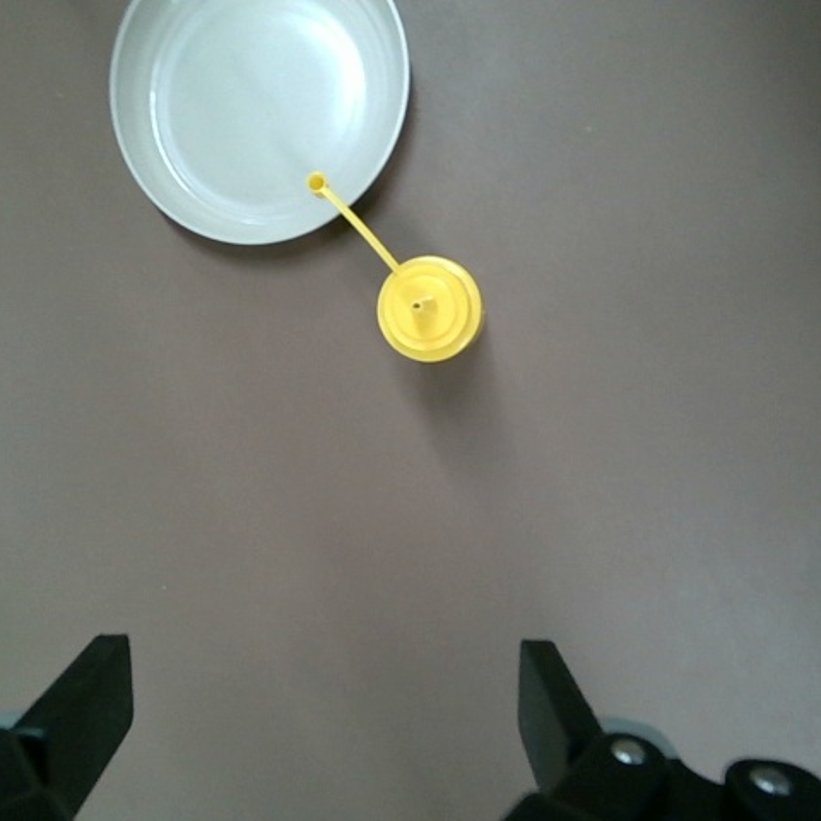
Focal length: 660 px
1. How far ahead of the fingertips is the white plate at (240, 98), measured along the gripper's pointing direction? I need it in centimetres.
~31 centimetres
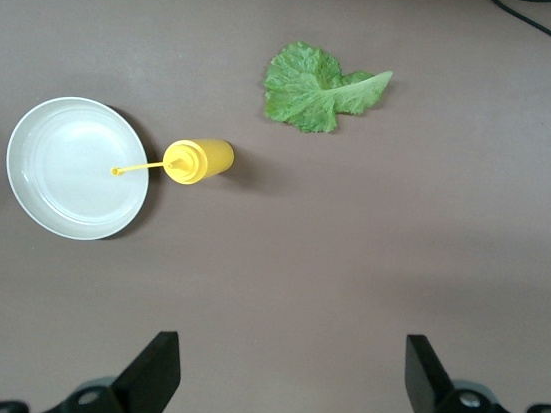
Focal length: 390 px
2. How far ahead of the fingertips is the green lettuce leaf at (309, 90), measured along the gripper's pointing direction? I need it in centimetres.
~38 centimetres
